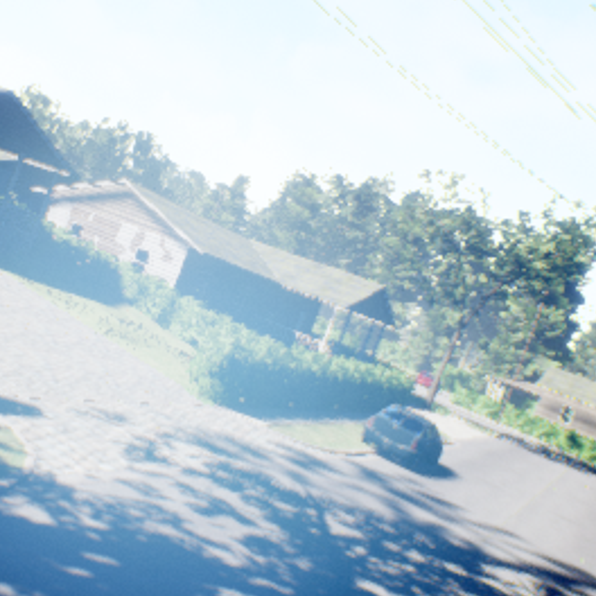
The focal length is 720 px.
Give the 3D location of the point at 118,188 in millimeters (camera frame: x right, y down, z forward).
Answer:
(-10184, -6191, 39289)

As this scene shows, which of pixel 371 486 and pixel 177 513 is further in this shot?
pixel 371 486

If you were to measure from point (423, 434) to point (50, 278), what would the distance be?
54.6 ft

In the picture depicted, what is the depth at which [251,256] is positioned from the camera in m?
46.5

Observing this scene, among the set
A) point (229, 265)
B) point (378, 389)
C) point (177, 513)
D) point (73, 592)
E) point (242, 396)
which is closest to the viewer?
point (73, 592)

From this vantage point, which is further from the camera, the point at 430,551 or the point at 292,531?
the point at 430,551

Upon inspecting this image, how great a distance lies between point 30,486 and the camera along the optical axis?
10203 millimetres

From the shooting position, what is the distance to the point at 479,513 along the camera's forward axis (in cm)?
2273

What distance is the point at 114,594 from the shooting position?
838 centimetres

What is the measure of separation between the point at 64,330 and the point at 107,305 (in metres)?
9.92

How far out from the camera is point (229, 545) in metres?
11.4

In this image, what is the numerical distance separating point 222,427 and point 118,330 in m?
7.86

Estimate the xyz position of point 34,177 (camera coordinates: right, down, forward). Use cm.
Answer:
(-1751, -802, 4536)

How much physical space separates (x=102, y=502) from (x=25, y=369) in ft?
21.5

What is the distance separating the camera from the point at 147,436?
15.3 metres

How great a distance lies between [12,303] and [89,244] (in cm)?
1469

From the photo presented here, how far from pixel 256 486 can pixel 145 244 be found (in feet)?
81.4

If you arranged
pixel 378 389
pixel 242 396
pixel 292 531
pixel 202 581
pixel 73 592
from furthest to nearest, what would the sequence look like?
pixel 378 389 → pixel 242 396 → pixel 292 531 → pixel 202 581 → pixel 73 592

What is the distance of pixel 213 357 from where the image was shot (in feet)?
71.0

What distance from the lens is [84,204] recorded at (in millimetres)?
40055

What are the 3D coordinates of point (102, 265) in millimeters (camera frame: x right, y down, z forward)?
(-9985, -1675, 35558)

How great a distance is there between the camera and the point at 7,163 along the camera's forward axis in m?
43.0

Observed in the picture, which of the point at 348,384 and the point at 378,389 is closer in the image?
the point at 348,384
